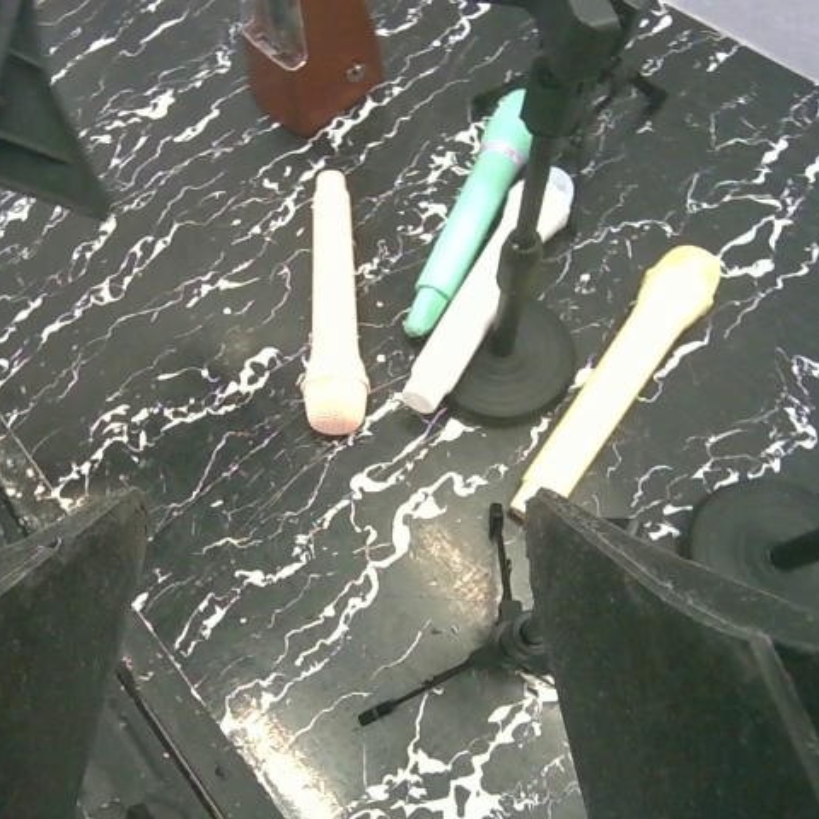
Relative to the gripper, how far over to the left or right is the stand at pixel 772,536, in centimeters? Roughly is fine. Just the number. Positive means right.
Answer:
28
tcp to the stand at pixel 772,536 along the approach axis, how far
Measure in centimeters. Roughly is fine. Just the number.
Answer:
13
